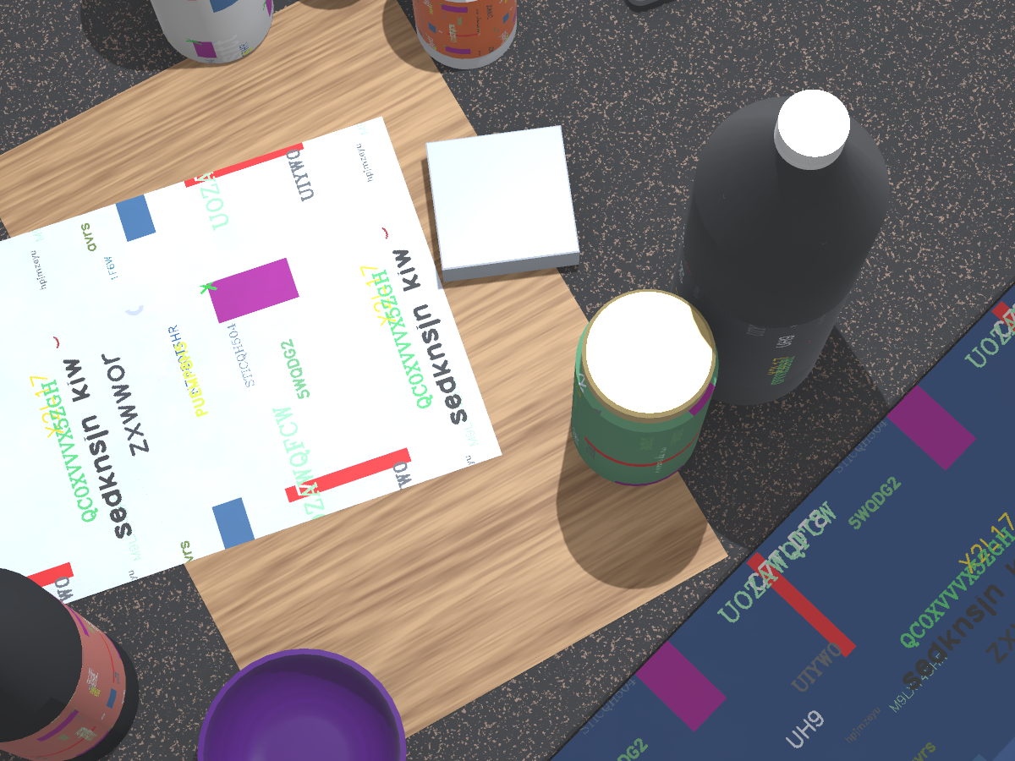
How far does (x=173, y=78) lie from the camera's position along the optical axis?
124.4 centimetres

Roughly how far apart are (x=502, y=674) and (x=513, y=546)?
6.9 cm

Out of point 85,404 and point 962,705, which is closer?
point 85,404

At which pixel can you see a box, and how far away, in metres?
[502,204], 1.197 metres

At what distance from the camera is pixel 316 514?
1.178 m

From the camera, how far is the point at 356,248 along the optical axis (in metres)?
1.216

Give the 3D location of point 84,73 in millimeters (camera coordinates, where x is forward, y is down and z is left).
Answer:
(1246, -177, 244)

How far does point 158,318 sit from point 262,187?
3.75 inches

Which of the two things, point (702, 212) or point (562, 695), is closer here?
point (702, 212)

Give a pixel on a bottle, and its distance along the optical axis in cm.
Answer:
(778, 237), 94.9 cm

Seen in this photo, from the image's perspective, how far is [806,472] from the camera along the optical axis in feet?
3.878

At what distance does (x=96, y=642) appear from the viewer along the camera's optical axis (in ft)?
3.460

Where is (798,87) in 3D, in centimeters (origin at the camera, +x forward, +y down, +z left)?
(123.9, -16.8, -16.7)

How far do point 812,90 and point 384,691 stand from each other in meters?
0.403

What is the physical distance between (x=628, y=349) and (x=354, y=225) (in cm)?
24.1

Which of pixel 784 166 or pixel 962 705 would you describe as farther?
pixel 962 705

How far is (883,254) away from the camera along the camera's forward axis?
1.213 meters

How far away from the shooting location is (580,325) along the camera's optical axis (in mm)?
1204

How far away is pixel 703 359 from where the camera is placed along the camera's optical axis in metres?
1.040
